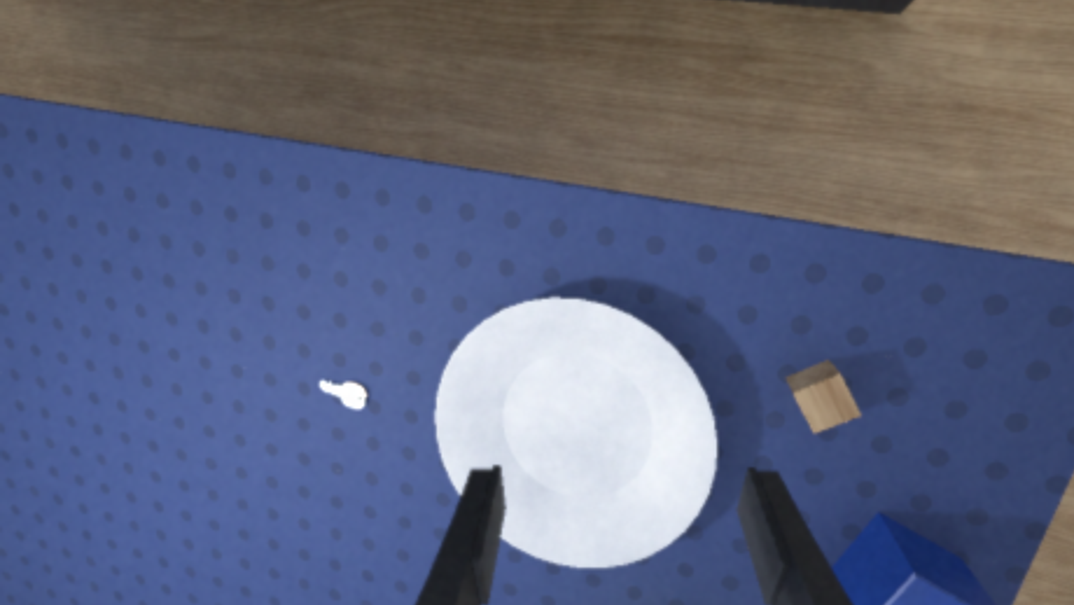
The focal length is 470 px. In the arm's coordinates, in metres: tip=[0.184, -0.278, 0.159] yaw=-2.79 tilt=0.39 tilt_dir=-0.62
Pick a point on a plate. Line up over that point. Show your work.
Plate: at (580, 430)
Spot straight below the gripper: (665, 342)
Gap right in the image ~ -0.057 m
Gap up in the image ~ -0.073 m
Image right, in the arm's axes = (cos(yaw), sin(yaw)) = (cos(-2.79), sin(-2.79)) = (-0.939, -0.344)
Image up, in the arm's axes = (-sin(yaw), cos(yaw)) = (0.344, -0.939)
Move = gap right * image right + gap up * image up = -0.057 * (-0.939, -0.344) + (-0.073) * (0.344, -0.939) = (0.028, 0.088) m
Target = tip + move = (0.184, -0.278) + (0.028, 0.088) = (0.212, -0.190) m
Distance to move = sqrt(0.028**2 + 0.088**2) = 0.092 m
Lined up before the move (within 0.02 m)? 0.092 >= 0.02, so no
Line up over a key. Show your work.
Key: at (349, 393)
Spot straight below the gripper: (665, 342)
Gap right in the image ~ -0.239 m
Gap up in the image ~ -0.064 m
Image right, in the arm's axes = (cos(yaw), sin(yaw)) = (cos(-2.79), sin(-2.79)) = (-0.939, -0.344)
Image up, in the arm's axes = (-sin(yaw), cos(yaw)) = (0.344, -0.939)
Move = gap right * image right + gap up * image up = -0.239 * (-0.939, -0.344) + (-0.064) * (0.344, -0.939) = (0.202, 0.142) m
Target = tip + move = (0.184, -0.278) + (0.202, 0.142) = (0.386, -0.136) m
Distance to move = sqrt(0.202**2 + 0.142**2) = 0.247 m
Lined up before the move (within 0.02 m)? 0.247 >= 0.02, so no
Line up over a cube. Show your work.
Cube: at (921, 603)
Spot straight below the gripper: (665, 342)
Gap right in the image ~ 0.140 m
Gap up in the image ~ -0.123 m
Image right, in the arm's axes = (cos(yaw), sin(yaw)) = (cos(-2.79), sin(-2.79)) = (-0.939, -0.344)
Image up, in the arm's axes = (-sin(yaw), cos(yaw)) = (0.344, -0.939)
Move = gap right * image right + gap up * image up = 0.140 * (-0.939, -0.344) + (-0.123) * (0.344, -0.939) = (-0.174, 0.067) m
Target = tip + move = (0.184, -0.278) + (-0.174, 0.067) = (0.010, -0.211) m
Distance to move = sqrt((-0.174)**2 + 0.067**2) = 0.186 m
Lined up before the move (within 0.02 m)? 0.186 >= 0.02, so no
